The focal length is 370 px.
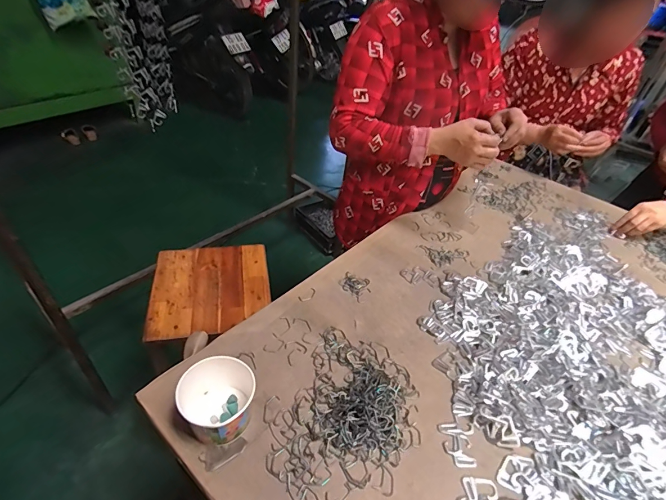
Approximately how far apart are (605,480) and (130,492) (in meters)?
1.27

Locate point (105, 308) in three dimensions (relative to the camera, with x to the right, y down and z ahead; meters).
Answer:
(-1.021, 0.264, 1.665)

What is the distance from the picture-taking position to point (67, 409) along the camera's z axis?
1.30 m

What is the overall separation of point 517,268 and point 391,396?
0.44m

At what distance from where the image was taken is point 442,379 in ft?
1.93

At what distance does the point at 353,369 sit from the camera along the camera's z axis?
583 mm

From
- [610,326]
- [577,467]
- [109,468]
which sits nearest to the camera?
[577,467]

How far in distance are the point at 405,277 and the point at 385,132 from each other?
0.30 meters

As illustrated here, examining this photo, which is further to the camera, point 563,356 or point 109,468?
point 109,468

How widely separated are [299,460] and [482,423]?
0.26 meters

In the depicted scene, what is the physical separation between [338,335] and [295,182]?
61.22 inches

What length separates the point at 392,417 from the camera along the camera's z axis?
52.4cm

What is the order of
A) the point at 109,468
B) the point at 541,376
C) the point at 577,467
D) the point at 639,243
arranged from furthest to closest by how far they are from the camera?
the point at 109,468 > the point at 639,243 > the point at 541,376 > the point at 577,467

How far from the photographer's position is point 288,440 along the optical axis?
0.50 metres

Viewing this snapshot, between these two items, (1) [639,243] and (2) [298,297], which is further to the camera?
(1) [639,243]

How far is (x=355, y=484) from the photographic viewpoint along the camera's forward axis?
464 millimetres

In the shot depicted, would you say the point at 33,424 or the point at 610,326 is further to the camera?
the point at 33,424

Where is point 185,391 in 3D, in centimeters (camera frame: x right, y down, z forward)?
(-18.4, 17.6, 46.3)

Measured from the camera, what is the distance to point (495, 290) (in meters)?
0.74

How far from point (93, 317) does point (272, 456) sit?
1.50 meters

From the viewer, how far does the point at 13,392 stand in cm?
135.7

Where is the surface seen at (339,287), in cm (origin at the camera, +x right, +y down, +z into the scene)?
(1.3, 7.3, 72.4)

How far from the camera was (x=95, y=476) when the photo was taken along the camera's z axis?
118.2 cm
